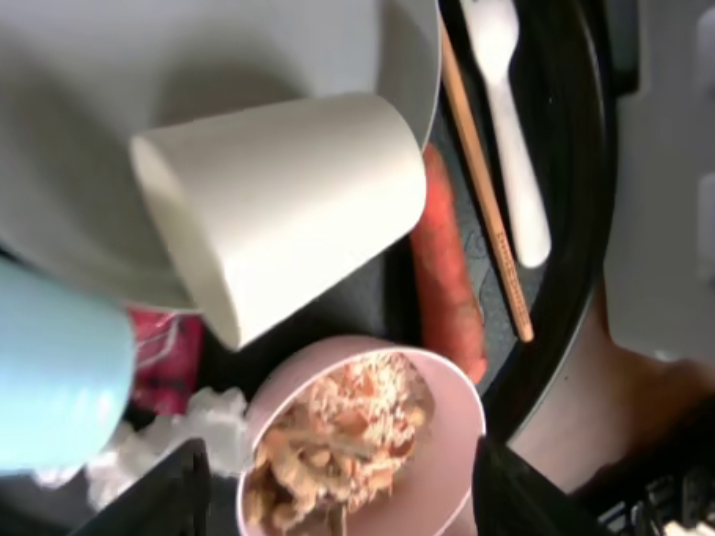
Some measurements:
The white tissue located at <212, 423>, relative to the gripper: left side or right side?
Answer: left
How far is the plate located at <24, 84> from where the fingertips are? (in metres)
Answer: 0.163
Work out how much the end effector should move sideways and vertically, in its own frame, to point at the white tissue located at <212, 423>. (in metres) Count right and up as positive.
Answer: -0.049, -0.060
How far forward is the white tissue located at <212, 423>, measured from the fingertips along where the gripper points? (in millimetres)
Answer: 79
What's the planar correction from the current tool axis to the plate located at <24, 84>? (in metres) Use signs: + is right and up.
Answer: -0.106, 0.058
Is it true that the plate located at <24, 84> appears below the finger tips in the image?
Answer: no
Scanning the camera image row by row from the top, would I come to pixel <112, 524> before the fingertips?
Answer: no
